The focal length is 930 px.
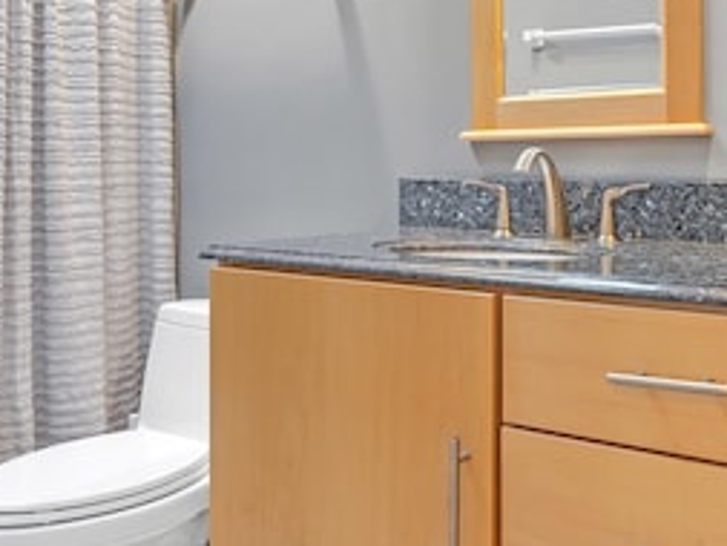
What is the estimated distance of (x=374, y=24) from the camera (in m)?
2.04

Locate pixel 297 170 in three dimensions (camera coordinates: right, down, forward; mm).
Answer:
(-150, -245, 2217)

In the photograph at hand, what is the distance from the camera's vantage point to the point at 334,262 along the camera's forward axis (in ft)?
4.45

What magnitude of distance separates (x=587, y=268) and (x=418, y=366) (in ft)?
0.87

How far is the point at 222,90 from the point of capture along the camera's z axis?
92.6 inches

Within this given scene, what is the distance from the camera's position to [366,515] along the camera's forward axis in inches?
52.6

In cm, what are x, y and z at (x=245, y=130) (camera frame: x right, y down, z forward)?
(-28, -35, 231)

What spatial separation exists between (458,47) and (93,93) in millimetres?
843

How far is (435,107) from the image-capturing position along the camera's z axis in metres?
1.95

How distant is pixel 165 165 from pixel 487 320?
136cm

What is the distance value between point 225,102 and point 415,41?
592 mm

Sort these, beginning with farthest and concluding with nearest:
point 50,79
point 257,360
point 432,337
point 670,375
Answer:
point 50,79 > point 257,360 > point 432,337 > point 670,375

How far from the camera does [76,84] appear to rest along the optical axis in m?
2.14

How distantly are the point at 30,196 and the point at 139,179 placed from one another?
30cm

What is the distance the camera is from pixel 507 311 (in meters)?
1.18

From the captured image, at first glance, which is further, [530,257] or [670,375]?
[530,257]

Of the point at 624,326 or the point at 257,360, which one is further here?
the point at 257,360

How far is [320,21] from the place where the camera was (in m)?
2.13

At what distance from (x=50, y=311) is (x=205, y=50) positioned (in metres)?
0.75

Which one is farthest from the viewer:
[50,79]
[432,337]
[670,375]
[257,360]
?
[50,79]

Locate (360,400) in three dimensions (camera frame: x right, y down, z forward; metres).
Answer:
(0.00, 0.18, 1.33)

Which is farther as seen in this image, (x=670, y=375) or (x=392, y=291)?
(x=392, y=291)

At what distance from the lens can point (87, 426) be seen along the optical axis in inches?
85.4
